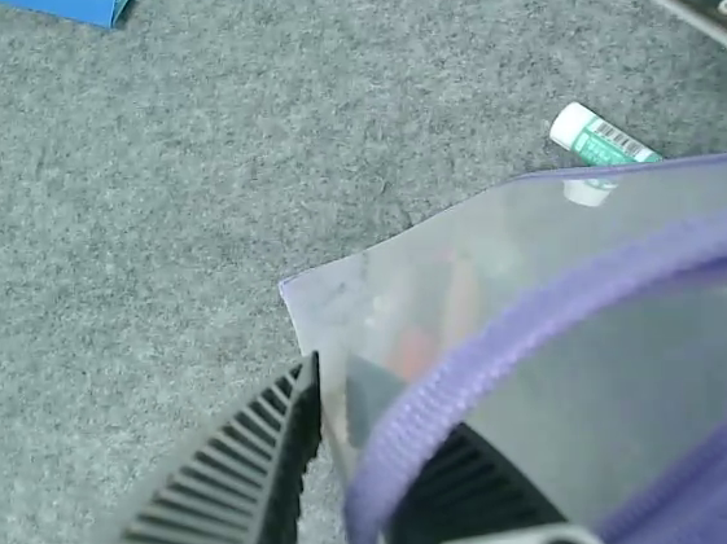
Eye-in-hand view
From the camera, how far is the surface at (459, 529)?

8.3 cm

Depth reading at the surface at (8, 21)?

41.1 cm

Check whether the distance from the camera to the surface at (222, 324) is below 44 cm. (Y/N)

Y

Of the two, the surface at (432, 215) and the surface at (49, 154), which one is farther back?

The surface at (49, 154)

Between the surface at (224, 60) and the surface at (8, 21), how far is it?

18.1 cm

Depth to the surface at (224, 60), please.

35.4 cm

What's the z-distance of the surface at (27, 503) from the camera?

30.5 cm

